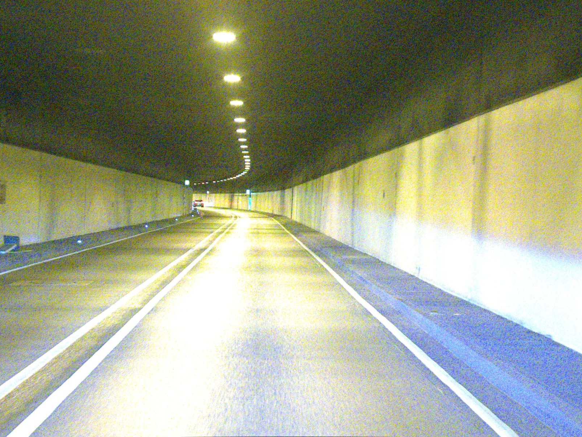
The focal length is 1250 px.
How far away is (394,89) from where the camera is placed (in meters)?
31.1

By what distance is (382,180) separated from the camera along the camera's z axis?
110ft

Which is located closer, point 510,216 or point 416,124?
point 510,216

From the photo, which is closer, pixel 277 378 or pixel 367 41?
pixel 277 378

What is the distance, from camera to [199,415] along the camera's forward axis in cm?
919

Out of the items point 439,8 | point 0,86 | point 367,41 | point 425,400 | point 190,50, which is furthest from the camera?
point 0,86

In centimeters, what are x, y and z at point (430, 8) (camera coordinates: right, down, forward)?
(236, -351, 2104)

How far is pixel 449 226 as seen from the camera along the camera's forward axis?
68.6 feet

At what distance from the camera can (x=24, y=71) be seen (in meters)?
32.4

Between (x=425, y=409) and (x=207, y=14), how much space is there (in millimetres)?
13557

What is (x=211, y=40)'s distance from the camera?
25442 mm

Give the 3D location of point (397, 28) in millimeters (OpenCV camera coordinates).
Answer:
(1999, -3549, 23413)

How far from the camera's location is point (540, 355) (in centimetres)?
1215

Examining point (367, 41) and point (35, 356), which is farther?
point (367, 41)

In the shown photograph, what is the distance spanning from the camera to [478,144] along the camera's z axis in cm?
1824

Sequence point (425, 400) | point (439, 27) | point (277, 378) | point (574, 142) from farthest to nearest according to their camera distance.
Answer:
point (439, 27) → point (574, 142) → point (277, 378) → point (425, 400)

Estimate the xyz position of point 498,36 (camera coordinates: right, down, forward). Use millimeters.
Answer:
(2848, -2466, 17087)

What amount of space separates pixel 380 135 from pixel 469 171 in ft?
51.6

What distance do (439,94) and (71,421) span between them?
1507 cm

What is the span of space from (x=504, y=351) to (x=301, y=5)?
32.5ft

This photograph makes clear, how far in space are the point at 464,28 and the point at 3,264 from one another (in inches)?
479

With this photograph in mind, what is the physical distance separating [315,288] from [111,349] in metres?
10.1

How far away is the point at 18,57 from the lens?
29.3 m
